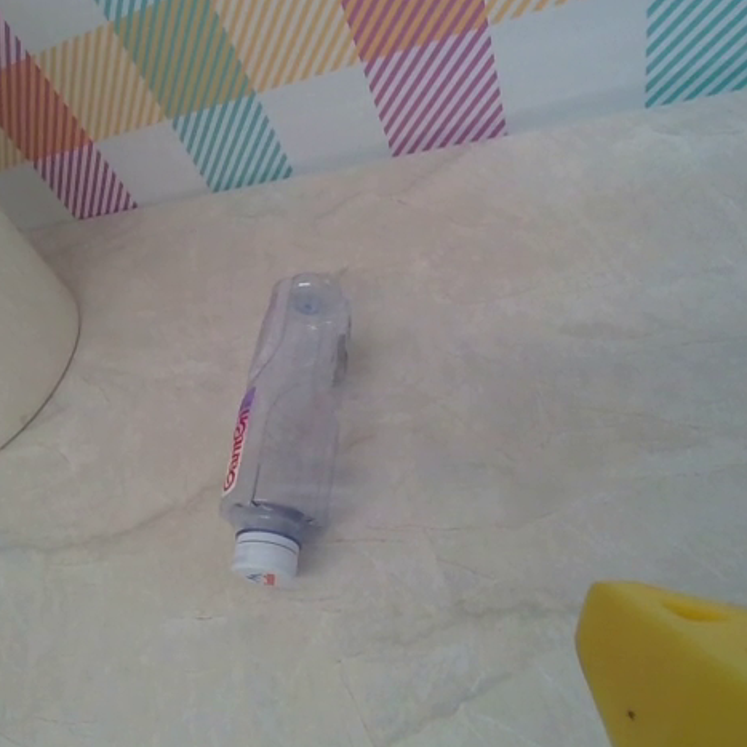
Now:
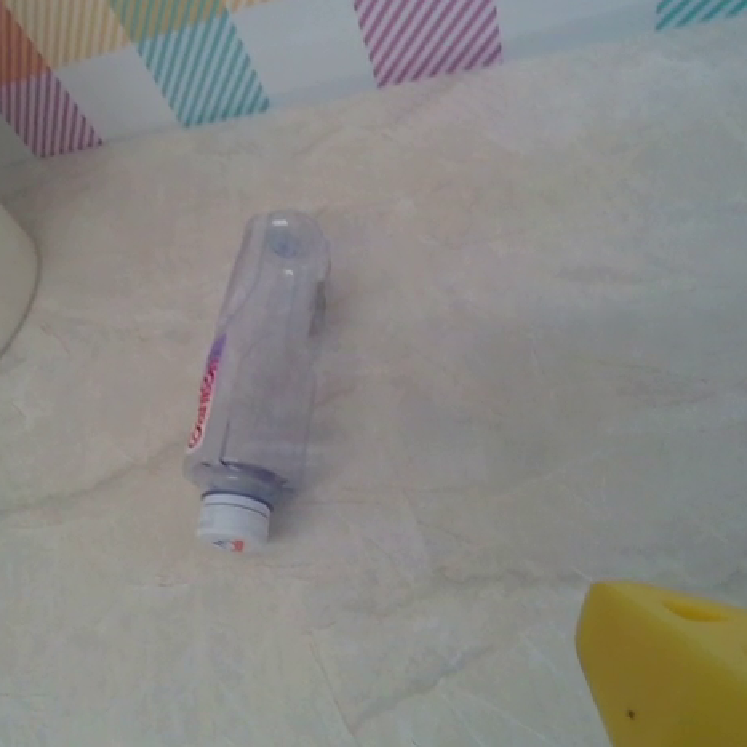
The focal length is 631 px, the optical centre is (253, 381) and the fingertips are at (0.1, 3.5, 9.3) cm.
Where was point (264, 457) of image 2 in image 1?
[293, 497]
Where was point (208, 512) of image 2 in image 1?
[242, 549]
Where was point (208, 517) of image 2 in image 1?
[242, 553]
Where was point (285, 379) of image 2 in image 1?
[311, 427]
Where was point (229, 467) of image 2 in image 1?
[261, 507]
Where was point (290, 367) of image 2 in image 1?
[315, 415]
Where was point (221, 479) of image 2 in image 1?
[254, 518]
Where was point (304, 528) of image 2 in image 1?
[332, 564]
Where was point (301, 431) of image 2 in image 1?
[326, 474]
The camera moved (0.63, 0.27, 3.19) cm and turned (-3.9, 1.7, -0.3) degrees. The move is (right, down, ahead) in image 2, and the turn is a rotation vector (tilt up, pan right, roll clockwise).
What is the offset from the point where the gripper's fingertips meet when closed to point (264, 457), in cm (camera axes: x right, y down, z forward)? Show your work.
Same point in image 1: (293, 497)
Lens distortion: small
Corrected for the turn = (293, 497) rotated by (3.9, -1.7, 0.3) degrees = (273, 453)
Disparity in x = 273 - 264 = 9 px, too small to triangulate
Depth by eye ≈ 27.8 cm
Right of the camera = (x - centre x) × depth / focal length = (264 - 253) × 27.8 / 631 = 0.5 cm
Down from the camera = (y - centre y) × depth / focal length = (457 - 381) × 27.8 / 631 = 3.3 cm
Offset = (right, down, depth) - fingertips = (0.5, 3.3, 27.8) - (0.1, 3.5, 9.3) = (0.4, -0.2, 18.5) cm
Between the fingers? no
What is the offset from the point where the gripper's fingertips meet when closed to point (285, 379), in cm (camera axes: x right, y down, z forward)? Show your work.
Same point in image 1: (311, 427)
Lens distortion: small
Corrected for the turn = (311, 427) rotated by (3.9, -1.7, 0.3) degrees = (292, 384)
Disparity in x = 292 - 285 = 7 px, too small to triangulate
Depth by eye ≈ 30.6 cm
Right of the camera = (x - centre x) × depth / focal length = (285 - 253) × 30.6 / 631 = 1.6 cm
Down from the camera = (y - centre y) × depth / focal length = (379 - 381) × 30.6 / 631 = -0.1 cm
Offset = (right, down, depth) - fingertips = (1.6, -0.1, 30.6) - (0.1, 3.5, 9.3) = (1.5, -3.6, 21.3) cm
Between the fingers? no
